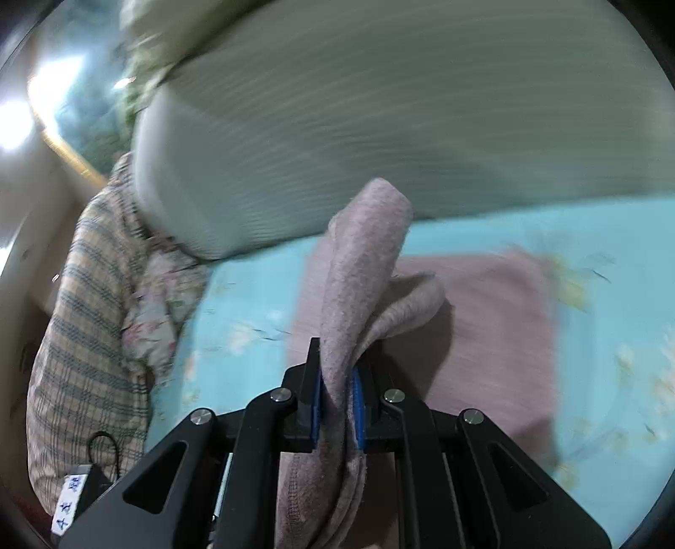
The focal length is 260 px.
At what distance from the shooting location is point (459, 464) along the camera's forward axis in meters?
0.054

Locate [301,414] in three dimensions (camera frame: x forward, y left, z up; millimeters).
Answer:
(71, 10, -42)

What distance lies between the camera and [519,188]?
201 millimetres

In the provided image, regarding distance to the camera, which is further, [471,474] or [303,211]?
[303,211]

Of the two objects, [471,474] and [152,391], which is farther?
[152,391]

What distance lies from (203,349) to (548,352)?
1.984 feet

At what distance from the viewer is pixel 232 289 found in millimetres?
511

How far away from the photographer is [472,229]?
0.785 ft

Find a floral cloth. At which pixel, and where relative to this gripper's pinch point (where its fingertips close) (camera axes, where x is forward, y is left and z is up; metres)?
[155, 303], offset (0.474, 0.508, -0.037)

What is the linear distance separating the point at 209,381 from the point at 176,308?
0.292 metres

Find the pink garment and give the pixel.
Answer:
[362,270]

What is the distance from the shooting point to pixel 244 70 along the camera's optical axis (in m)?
0.182

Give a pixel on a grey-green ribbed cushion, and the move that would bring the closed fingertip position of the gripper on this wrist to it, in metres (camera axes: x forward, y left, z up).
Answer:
[379,126], offset (0.084, -0.041, 0.179)

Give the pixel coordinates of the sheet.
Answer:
(611, 262)

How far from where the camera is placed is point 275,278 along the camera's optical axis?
1.378ft

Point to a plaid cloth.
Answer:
(84, 330)

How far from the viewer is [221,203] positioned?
0.394 metres

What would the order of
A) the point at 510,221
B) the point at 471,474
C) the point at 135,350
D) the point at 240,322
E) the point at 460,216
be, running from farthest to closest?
the point at 135,350, the point at 240,322, the point at 460,216, the point at 510,221, the point at 471,474

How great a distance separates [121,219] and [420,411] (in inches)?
33.28

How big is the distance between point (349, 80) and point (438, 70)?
7.8 centimetres

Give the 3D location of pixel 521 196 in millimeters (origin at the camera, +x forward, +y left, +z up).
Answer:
(206, -191, 83)

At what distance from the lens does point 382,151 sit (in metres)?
0.237
